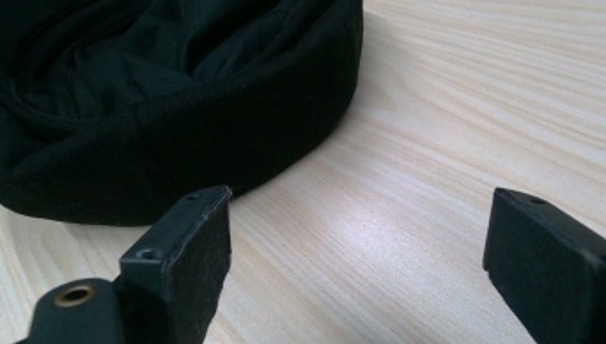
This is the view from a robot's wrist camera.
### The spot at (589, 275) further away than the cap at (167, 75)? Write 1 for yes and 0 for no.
0

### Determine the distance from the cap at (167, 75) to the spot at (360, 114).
The Euclidean distance from the cap at (167, 75) to the spot at (360, 114) measures 10.0cm.

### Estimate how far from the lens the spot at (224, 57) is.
From the lens, the spot at (224, 57) is about 19.2cm away.

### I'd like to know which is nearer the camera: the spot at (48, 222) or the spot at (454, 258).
Between the spot at (48, 222) and the spot at (454, 258), the lens is nearest to the spot at (454, 258).

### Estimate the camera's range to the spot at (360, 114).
The spot at (360, 114) is at a depth of 20.8cm.

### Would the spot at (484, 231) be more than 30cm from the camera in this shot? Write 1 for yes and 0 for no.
0

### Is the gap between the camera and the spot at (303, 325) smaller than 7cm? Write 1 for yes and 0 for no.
0

